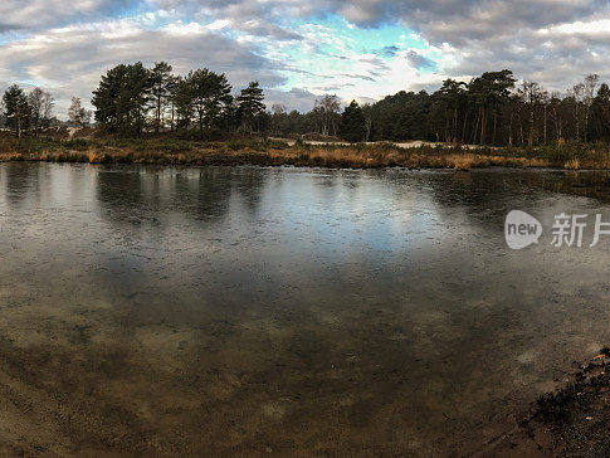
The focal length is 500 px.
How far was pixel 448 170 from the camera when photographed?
112 ft

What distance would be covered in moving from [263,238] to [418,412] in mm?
6969

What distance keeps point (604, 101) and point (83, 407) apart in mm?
79456

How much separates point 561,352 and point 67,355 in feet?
17.6

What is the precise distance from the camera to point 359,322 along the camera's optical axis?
6.30m

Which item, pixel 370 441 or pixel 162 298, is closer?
pixel 370 441

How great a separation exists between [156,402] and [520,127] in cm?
6827

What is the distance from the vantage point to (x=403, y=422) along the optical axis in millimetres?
4192

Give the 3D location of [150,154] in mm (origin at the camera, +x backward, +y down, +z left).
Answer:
(-36054, -5531, 11482)

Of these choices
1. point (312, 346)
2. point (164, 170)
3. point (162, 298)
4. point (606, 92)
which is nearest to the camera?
point (312, 346)

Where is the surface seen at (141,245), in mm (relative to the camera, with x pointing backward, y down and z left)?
(-9859, 344, 3320)

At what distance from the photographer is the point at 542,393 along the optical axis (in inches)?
185

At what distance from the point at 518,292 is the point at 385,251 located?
290 centimetres

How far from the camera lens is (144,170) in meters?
28.2

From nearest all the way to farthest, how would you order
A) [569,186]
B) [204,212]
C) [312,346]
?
[312,346] → [204,212] → [569,186]

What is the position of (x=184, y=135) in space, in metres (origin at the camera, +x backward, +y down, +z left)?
(-62.79, -12.02, 15.57)

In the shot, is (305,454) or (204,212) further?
(204,212)

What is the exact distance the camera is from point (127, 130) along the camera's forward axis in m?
61.9

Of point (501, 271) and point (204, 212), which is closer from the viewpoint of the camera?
point (501, 271)

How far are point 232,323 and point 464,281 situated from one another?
161 inches

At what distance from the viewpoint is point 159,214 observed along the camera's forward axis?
13.5 meters

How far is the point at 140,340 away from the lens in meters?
5.54

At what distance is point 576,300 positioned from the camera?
7.49 metres
